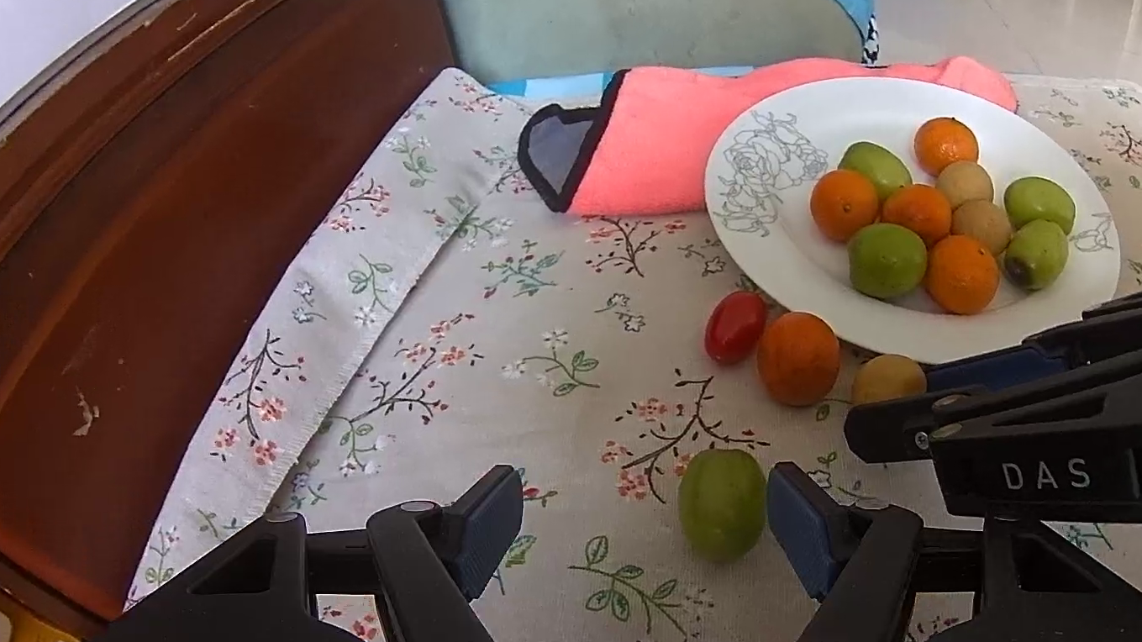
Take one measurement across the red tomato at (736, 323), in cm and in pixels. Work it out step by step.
Physical span ≈ 3.0 cm
Edge pixels: (717, 362), (752, 292)
Span in pixels = √((752 − 717)² + (362 − 292)²) = 78 px
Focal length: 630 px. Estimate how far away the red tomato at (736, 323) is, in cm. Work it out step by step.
Distance from the camera = focal length × physical span ÷ span in pixels = 630 × 3.0 ÷ 78 = 24.2 cm
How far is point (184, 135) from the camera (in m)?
0.197
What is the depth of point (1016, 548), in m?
0.078
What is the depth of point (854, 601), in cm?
7.1
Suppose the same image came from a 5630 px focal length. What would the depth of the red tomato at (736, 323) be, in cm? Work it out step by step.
Distance from the camera = focal length × physical span ÷ span in pixels = 5630 × 3.0 ÷ 78 = 216.5 cm
